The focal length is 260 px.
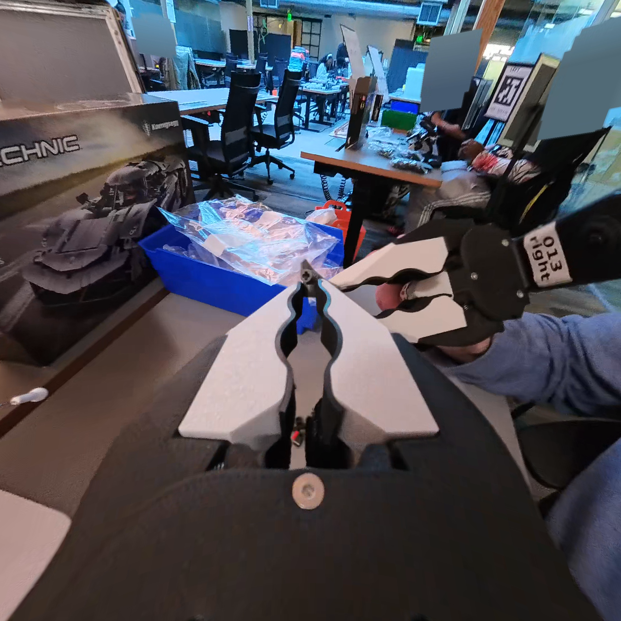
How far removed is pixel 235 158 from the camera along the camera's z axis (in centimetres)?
214.4

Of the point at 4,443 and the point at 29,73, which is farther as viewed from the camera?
the point at 29,73

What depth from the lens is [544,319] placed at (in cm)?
37.7

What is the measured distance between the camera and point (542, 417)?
4.033 feet

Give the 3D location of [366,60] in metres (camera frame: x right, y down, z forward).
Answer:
(0.574, -2.543, 2.652)

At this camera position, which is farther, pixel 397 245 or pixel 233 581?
pixel 397 245

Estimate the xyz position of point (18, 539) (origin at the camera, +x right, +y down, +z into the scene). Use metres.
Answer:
(-0.254, 0.199, 0.226)

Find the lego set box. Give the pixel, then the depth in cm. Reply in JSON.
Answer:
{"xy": [84, 218], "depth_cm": 34.3}

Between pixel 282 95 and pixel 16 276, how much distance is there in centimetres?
304.8

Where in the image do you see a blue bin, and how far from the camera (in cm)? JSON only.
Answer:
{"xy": [208, 278], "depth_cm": 40.7}

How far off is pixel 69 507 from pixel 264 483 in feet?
1.096

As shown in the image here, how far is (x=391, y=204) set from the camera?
8.307 feet

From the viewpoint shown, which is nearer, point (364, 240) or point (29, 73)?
point (29, 73)

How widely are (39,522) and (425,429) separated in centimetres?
36.1

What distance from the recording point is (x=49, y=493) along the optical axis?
0.254 meters

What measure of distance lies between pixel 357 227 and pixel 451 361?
1.380 meters

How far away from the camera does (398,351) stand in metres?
0.087

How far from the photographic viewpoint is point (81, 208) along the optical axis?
1.105 feet

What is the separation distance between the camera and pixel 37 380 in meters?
0.334
